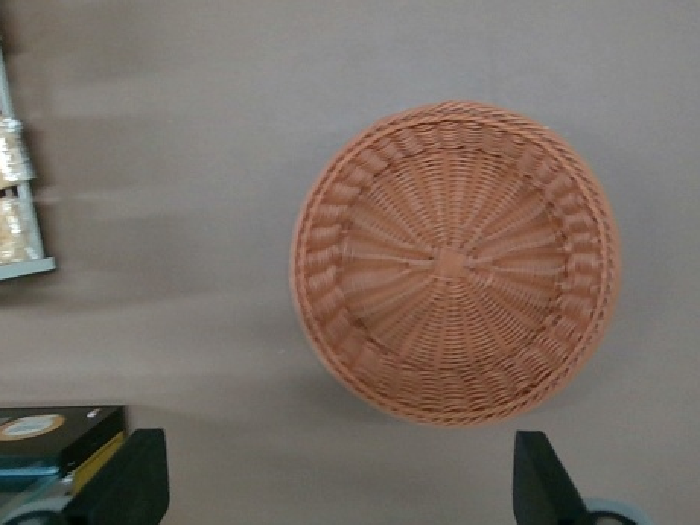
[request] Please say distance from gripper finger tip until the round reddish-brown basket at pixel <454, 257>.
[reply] Approx. 0.414m
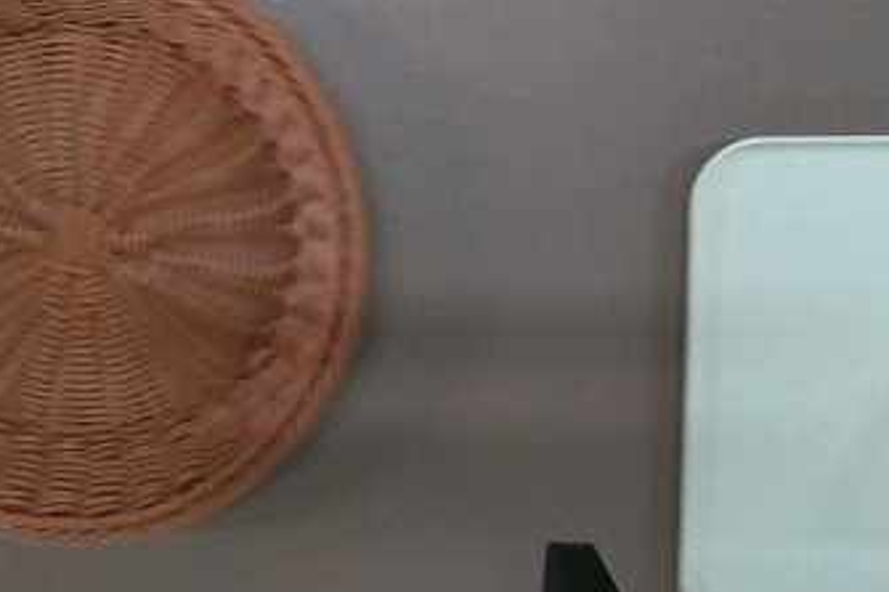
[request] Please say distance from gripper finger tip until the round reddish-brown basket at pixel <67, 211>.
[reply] Approx. 0.387m
